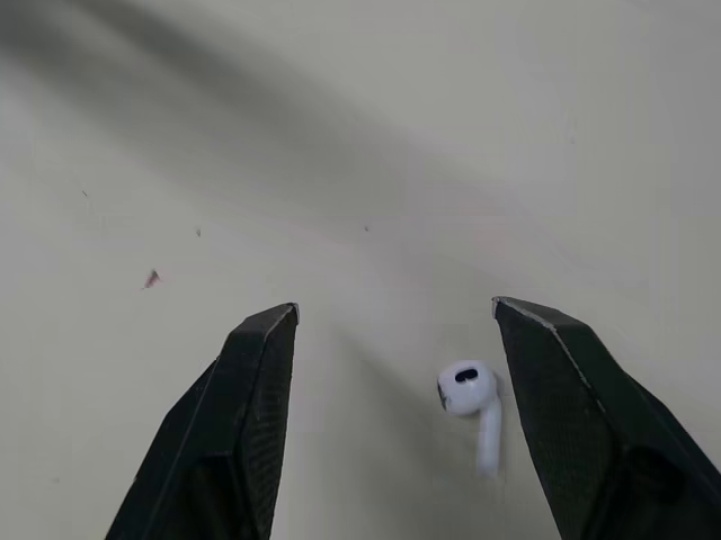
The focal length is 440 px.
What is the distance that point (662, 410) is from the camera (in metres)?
0.061

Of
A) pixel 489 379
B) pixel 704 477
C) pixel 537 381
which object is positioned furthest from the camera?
pixel 489 379

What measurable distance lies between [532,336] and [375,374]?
0.195ft

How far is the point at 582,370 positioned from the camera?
0.217 feet

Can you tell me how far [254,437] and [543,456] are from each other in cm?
5.1

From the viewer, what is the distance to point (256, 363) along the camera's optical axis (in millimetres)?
69

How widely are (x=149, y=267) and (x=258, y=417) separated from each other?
0.128 meters

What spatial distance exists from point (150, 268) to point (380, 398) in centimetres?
10.6

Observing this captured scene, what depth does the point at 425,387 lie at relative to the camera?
5.13 inches

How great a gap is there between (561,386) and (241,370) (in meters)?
0.052

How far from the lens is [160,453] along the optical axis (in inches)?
2.38

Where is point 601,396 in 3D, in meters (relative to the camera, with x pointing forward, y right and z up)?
(0.062, 0.034, -0.018)

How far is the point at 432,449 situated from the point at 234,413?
7.7 centimetres

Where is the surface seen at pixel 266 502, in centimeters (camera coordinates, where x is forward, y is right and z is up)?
(7.0, -1.6, -3.7)

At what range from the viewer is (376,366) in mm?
133

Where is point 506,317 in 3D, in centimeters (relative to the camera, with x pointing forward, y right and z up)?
(9.8, 3.2, -1.0)

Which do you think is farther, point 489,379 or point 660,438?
point 489,379

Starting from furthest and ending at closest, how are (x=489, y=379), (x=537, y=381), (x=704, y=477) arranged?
1. (x=489, y=379)
2. (x=537, y=381)
3. (x=704, y=477)

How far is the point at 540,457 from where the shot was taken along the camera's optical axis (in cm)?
7.9

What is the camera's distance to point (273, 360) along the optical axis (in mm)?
77

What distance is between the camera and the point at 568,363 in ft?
0.226
